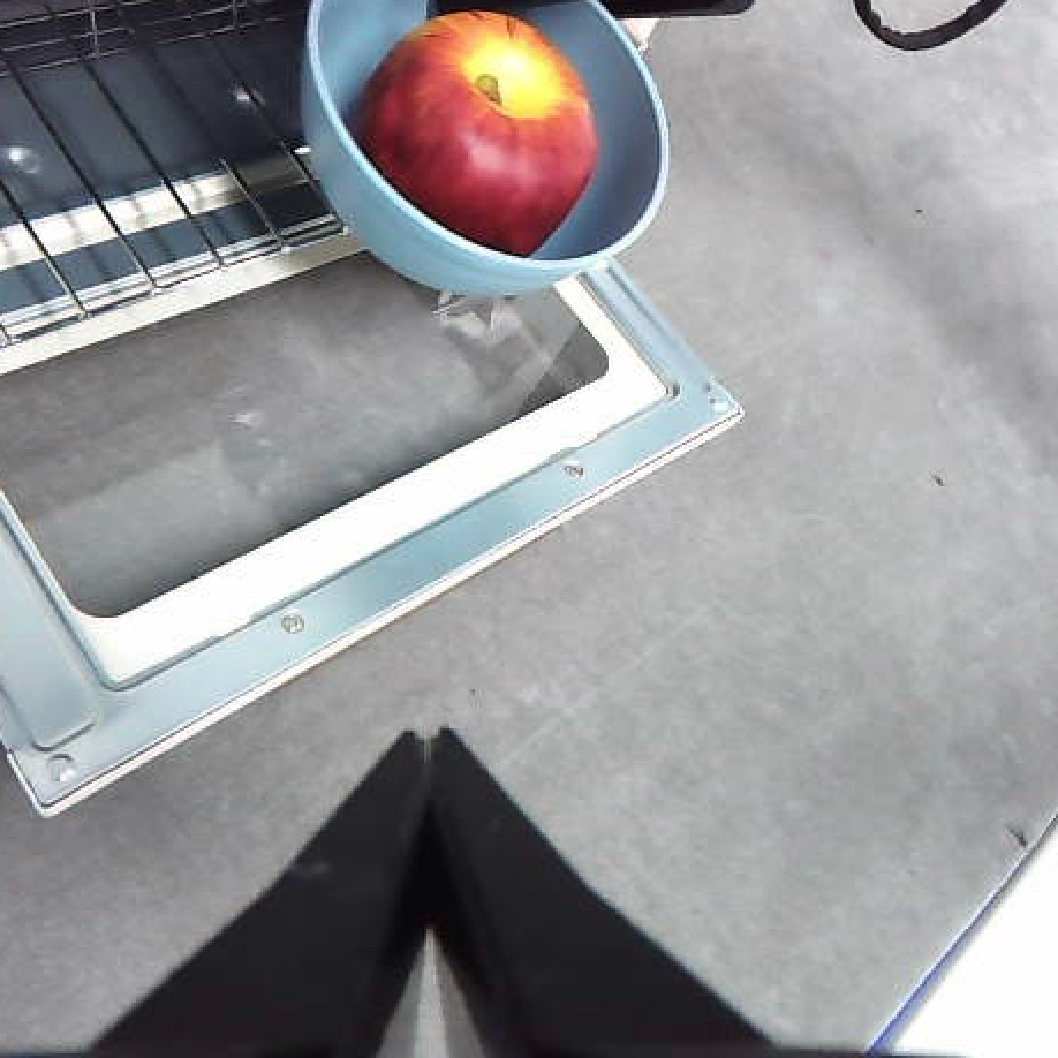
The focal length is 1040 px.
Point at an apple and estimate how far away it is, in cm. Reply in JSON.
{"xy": [475, 111], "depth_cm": 32.0}
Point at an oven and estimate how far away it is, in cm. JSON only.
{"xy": [164, 446], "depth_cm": 38.0}
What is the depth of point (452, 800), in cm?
10.0
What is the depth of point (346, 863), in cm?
9.0
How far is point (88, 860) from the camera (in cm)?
30.7
